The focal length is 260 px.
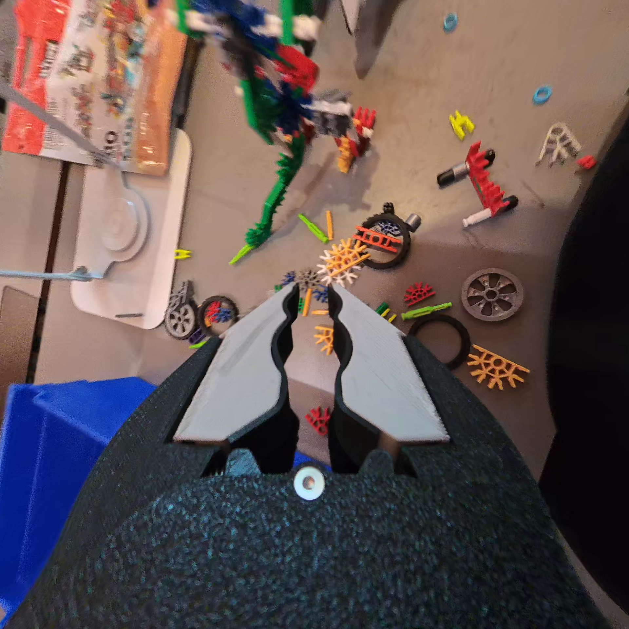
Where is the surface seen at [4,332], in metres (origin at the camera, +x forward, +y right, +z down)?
(0.406, -0.477, 0.028)

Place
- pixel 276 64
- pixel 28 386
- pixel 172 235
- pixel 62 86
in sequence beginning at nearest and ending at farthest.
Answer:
pixel 276 64 < pixel 28 386 < pixel 172 235 < pixel 62 86

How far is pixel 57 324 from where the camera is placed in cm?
36.3

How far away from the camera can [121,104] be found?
0.313 m

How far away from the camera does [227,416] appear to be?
2.67 inches

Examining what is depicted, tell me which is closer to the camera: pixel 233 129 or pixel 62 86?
pixel 233 129

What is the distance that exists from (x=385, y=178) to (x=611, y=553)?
1.004 feet

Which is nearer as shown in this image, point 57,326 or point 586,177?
point 586,177

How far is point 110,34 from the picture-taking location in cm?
31.6

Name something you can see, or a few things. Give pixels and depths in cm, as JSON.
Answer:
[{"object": "grey connector", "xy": [308, 278], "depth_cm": 24.1}, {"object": "printed toy box", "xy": [91, 78], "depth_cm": 32.8}, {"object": "short orange rod", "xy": [307, 301], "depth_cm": 24.0}, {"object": "blue bin", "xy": [51, 459], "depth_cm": 25.8}, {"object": "colourful toy model", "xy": [282, 99], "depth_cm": 16.4}, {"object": "grey wheel", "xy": [491, 294], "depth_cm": 19.3}]

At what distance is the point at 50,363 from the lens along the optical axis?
368 mm

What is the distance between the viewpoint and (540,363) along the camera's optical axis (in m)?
0.185

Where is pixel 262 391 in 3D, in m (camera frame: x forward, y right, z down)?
(0.075, -0.015, 0.022)

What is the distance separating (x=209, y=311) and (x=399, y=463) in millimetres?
252

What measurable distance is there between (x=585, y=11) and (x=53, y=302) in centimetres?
60.4

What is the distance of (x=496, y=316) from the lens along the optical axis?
18.9 cm

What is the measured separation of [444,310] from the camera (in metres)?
0.206

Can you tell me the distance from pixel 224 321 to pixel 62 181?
0.329 m
